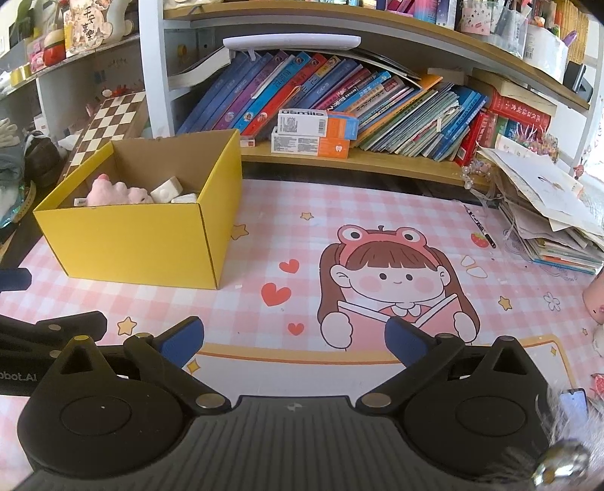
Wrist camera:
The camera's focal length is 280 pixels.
Estimate the distance that separates pixel (485, 85) and pixel (188, 300). I need it in cm. Return JSON.
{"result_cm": 72.5}

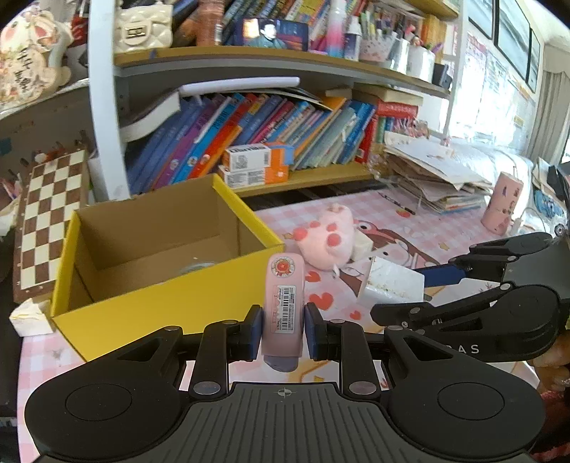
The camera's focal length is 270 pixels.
Estimate the distance that separates pixel (354, 314) and pixel (270, 25). I need it in cm. Return JSON.
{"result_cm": 54.5}

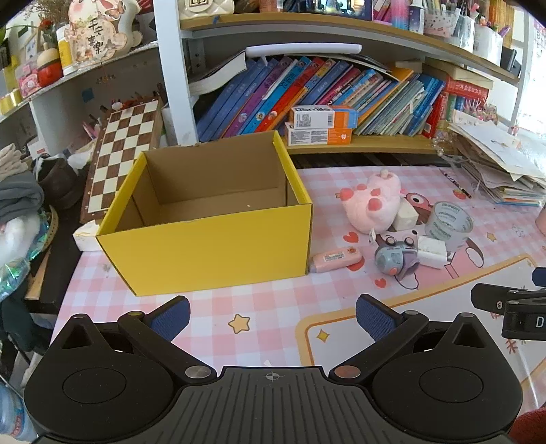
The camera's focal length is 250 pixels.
Estimate the distance that separates pixel (476, 205) and pixel (306, 254). I need it in cm. Return JSON.
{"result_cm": 45.0}

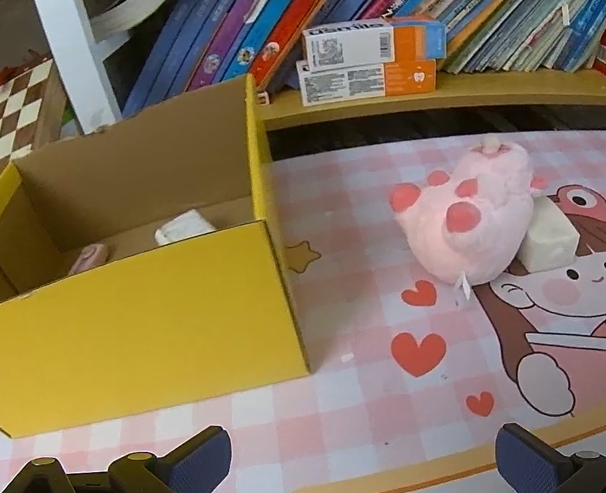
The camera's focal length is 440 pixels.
Estimate the distance that separates pixel (491, 189) and pixel (564, 6). I need it in cm. Return JSON.
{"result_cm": 38.5}

